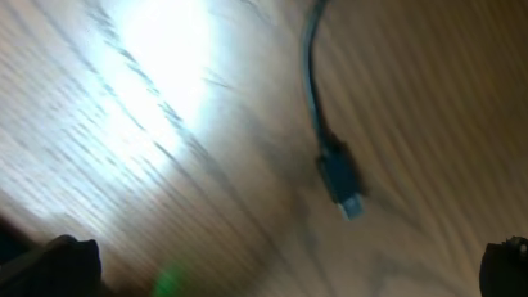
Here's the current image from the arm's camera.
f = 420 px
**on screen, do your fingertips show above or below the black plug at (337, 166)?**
below

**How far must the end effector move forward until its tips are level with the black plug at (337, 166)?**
11.1 cm

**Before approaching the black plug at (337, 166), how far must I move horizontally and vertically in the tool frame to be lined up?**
right 2.3 cm and down 4.7 cm

